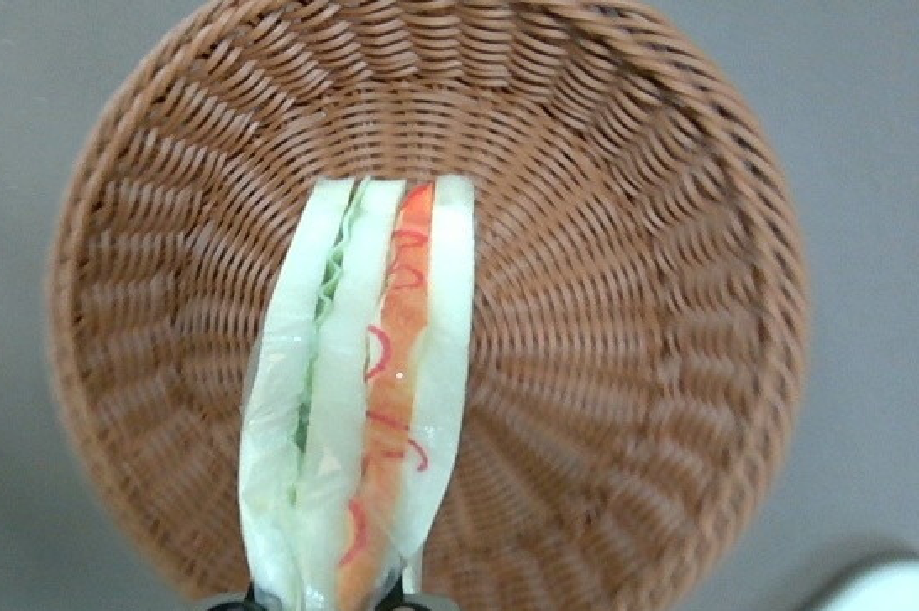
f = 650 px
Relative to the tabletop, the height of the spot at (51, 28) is 0.00 metres.
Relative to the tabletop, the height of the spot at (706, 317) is 0.03 metres.
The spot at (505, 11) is 0.05 metres above the tabletop.
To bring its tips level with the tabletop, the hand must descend 0.15 metres.
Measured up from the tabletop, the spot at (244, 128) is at 0.02 metres.
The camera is 0.30 metres above the tabletop.
